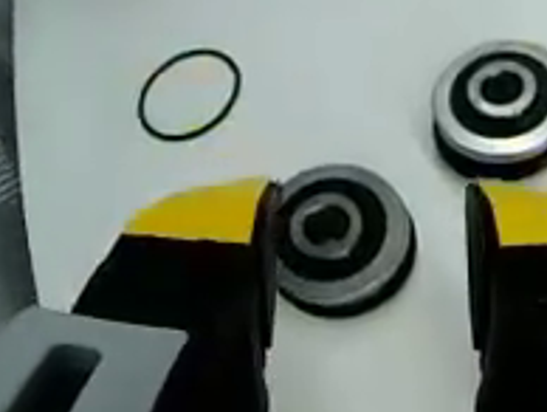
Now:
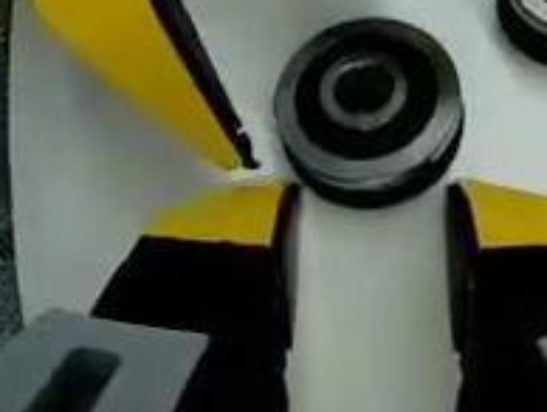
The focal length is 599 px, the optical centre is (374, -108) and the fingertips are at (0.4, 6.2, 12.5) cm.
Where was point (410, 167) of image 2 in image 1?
[372, 284]
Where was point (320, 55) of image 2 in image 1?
[287, 199]
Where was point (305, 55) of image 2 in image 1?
[275, 199]
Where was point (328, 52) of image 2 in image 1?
[294, 196]
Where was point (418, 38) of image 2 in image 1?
[366, 178]
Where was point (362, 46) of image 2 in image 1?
[321, 190]
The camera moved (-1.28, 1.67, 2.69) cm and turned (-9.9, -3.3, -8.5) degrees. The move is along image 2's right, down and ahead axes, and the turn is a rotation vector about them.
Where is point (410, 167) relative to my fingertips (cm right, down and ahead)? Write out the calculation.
Same point in image 1: (372, 284)
Lens distortion: too large to triangulate
Depth by eye ≈ 11.1 cm
Right of the camera ≈ 0.7 cm
Down from the camera ≈ 5.5 cm
From the fingertips = (right, down, depth) − fingertips = (0.7, 5.5, 11.1) − (0.4, 6.2, 12.5) = (0.3, -0.7, -1.4) cm
Between the fingers? yes
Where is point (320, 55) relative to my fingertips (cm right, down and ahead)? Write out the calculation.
Same point in image 1: (287, 199)
Lens distortion: too large to triangulate
Depth by eye ≈ 13.2 cm
Right of the camera = (x − centre x) × depth / focal length = (320 − 374) × 13.2 / 599 = -1.2 cm
Down from the camera = (y − centre y) × depth / focal length = (55 − (-108)) × 13.2 / 599 = 3.6 cm
From the fingertips = (right, down, depth) − fingertips = (-1.2, 3.6, 13.2) − (0.4, 6.2, 12.5) = (-1.6, -2.6, 0.7) cm
Between the fingers? no
